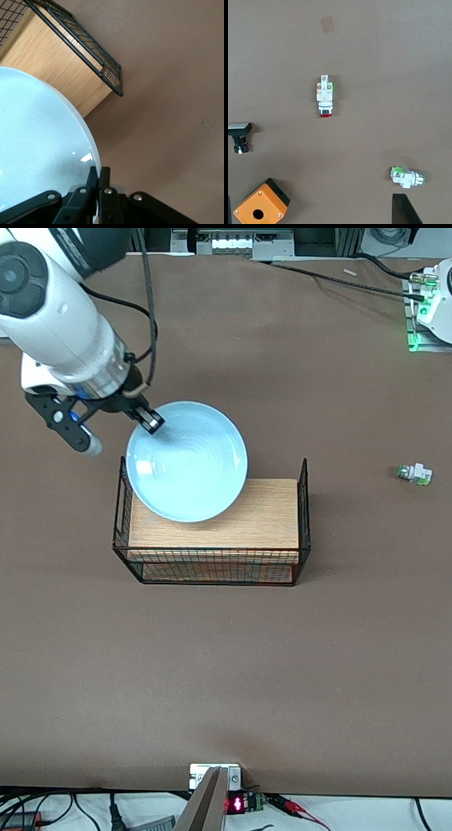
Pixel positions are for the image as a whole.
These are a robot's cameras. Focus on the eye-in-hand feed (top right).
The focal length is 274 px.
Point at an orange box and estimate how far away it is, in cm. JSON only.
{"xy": [260, 207], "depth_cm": 52.6}
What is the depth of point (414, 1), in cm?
52.6
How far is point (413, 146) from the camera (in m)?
0.557
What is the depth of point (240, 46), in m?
0.557
